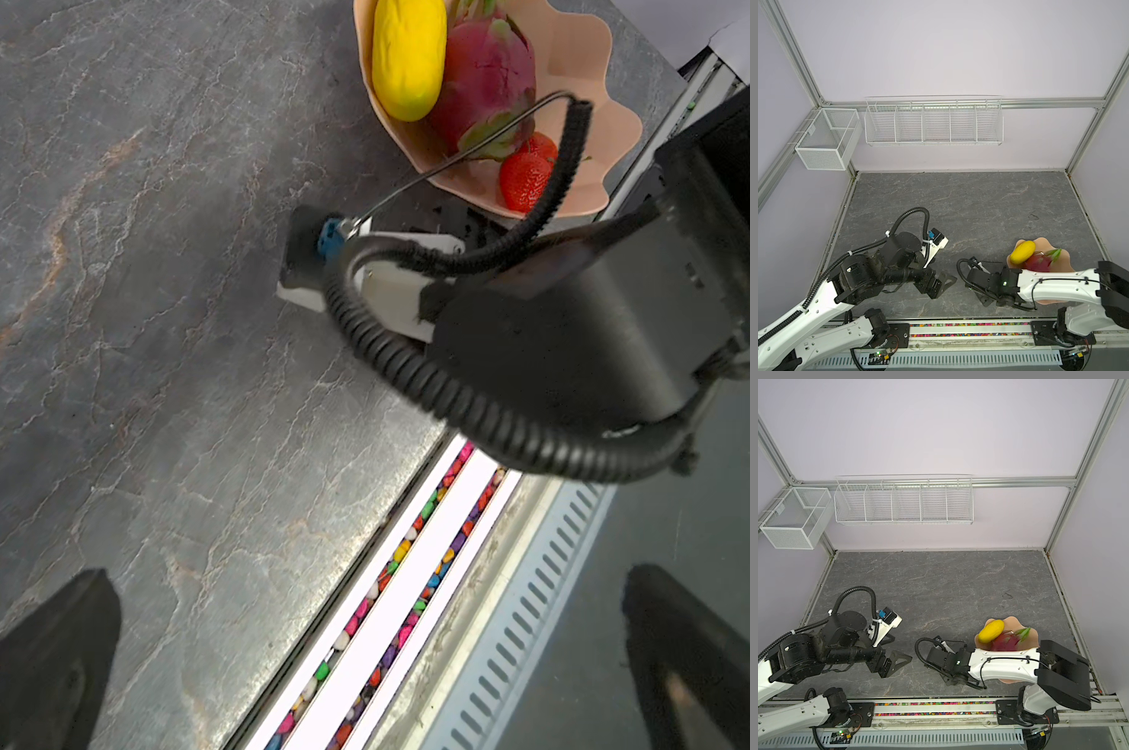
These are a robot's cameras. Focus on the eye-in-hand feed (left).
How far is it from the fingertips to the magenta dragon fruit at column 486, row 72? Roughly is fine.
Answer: approximately 35 centimetres
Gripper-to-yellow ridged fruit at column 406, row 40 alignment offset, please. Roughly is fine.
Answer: 4 centimetres to the right and 8 centimetres up
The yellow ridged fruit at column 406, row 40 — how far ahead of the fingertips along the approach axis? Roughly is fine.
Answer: approximately 32 centimetres
